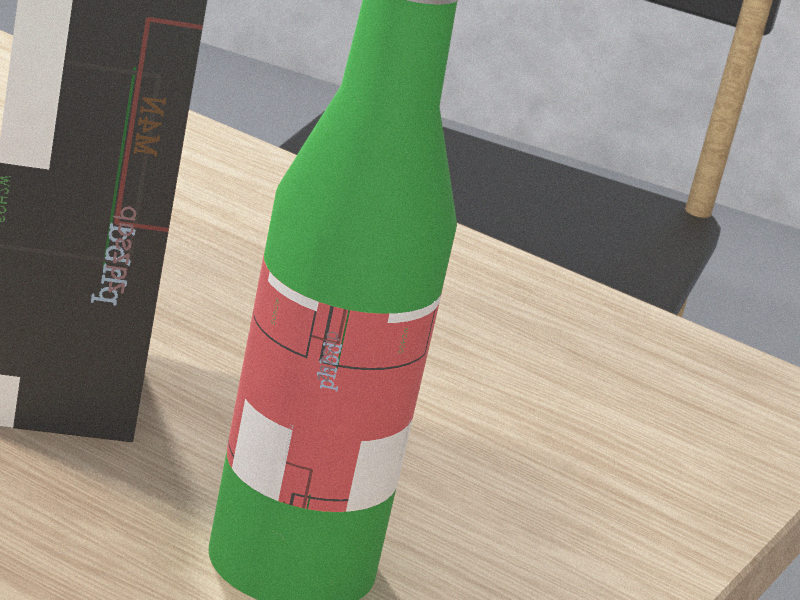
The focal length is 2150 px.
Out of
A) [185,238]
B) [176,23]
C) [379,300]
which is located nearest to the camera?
[379,300]

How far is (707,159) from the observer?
7.212 ft

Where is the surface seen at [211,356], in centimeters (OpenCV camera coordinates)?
(-7.7, 2.3, 88.2)

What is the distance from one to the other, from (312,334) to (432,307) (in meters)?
0.041

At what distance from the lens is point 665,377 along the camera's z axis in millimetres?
948

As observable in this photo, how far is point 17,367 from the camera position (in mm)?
788

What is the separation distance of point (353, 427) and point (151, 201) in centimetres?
12.3

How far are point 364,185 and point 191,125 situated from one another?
1.459 feet

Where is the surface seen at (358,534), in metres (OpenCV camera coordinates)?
(-0.014, 0.079, 0.725)

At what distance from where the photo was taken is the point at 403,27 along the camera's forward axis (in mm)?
657

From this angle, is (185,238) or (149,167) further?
(185,238)

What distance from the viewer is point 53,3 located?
727 millimetres

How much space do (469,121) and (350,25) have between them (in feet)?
0.853

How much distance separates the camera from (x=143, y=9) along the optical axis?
28.79 inches

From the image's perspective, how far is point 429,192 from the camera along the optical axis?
678 mm

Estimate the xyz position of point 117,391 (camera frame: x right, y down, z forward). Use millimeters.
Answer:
(-105, 34, 797)

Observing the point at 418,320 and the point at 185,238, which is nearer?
the point at 418,320

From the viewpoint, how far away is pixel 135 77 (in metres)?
0.742

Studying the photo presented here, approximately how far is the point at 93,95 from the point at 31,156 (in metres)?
0.032

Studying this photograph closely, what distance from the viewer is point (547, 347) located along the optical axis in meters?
0.952

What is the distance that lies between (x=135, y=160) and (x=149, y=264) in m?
0.041

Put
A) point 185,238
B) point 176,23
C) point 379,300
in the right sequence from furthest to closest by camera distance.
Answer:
point 185,238 → point 176,23 → point 379,300
